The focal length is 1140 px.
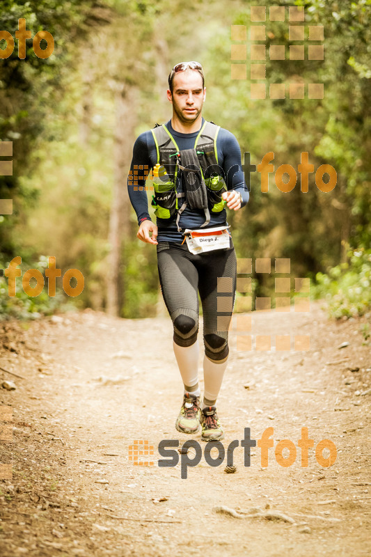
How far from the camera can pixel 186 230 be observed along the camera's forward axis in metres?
8.01

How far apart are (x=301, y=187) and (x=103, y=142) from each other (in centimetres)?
2150

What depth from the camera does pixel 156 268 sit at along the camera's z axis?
44.3m

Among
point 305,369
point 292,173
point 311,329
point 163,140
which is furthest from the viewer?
point 292,173

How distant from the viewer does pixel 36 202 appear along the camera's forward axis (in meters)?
30.2

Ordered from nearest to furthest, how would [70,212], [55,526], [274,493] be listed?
[55,526]
[274,493]
[70,212]

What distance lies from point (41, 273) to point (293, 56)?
10992mm

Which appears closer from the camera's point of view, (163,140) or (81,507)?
(81,507)

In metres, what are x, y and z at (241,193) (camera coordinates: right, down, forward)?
(0.40, -0.60, 8.05)

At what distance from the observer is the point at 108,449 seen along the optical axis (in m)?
8.30

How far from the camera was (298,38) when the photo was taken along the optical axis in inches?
880

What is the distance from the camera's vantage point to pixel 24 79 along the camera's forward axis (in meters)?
18.7

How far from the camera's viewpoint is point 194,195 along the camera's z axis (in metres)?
7.95

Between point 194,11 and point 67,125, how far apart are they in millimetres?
6867

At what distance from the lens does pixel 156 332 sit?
2061cm

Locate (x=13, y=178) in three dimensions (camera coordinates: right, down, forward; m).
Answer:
(-3.48, -2.02, 23.12)

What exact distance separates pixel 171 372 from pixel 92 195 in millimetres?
30309

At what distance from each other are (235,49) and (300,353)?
60.1 feet

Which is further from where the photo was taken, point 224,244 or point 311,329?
point 311,329

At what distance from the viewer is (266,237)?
3659 centimetres

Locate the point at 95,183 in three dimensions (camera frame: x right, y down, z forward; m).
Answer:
(-3.52, -3.73, 44.81)

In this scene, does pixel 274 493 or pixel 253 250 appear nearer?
pixel 274 493

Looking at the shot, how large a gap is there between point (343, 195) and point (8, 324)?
14255 mm
